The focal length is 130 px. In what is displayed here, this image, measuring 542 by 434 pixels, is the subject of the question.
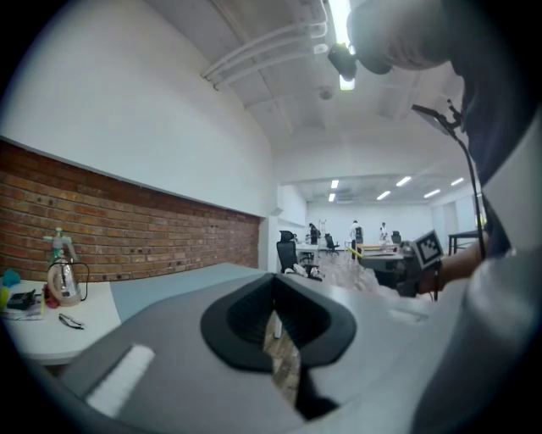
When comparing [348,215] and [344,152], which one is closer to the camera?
[344,152]

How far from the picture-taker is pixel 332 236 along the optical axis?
5.470m

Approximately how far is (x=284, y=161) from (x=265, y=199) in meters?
0.878

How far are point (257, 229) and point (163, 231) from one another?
62.53 inches

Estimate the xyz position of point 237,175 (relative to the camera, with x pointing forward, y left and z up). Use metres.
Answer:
(1.557, 0.425, 0.463)

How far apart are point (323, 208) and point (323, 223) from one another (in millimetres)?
701

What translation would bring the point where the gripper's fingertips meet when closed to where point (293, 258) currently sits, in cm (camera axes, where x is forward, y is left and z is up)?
(183.0, -34.1, -67.8)

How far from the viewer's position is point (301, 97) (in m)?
1.540

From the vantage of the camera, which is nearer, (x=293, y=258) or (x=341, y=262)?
(x=293, y=258)

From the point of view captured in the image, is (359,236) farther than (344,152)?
Yes

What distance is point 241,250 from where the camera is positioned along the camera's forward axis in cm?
183.4

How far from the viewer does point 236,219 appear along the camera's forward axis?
1.756 m

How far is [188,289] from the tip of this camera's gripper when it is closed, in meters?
0.897

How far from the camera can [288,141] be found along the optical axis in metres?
2.502

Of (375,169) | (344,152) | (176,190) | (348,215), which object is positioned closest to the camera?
(176,190)

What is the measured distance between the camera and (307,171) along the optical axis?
7.378ft

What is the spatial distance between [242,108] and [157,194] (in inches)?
67.88

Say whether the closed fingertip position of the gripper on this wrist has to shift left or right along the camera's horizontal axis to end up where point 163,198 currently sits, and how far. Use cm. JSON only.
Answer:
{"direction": "left", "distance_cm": 86.7}

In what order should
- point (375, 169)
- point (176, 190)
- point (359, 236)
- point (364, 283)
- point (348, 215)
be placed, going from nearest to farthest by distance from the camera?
1. point (176, 190)
2. point (375, 169)
3. point (364, 283)
4. point (359, 236)
5. point (348, 215)

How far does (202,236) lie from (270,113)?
2.126m

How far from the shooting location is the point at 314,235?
5.699 meters

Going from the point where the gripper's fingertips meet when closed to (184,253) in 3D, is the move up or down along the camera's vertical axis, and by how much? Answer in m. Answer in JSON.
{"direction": "down", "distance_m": 0.317}

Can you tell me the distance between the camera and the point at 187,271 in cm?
97.7

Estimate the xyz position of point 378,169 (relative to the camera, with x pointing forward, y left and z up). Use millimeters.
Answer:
(1778, -1863, 739)

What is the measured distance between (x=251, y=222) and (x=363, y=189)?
486.3cm

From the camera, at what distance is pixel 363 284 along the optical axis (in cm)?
241.5

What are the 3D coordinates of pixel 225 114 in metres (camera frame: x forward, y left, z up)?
(1.296, 0.556, 1.194)
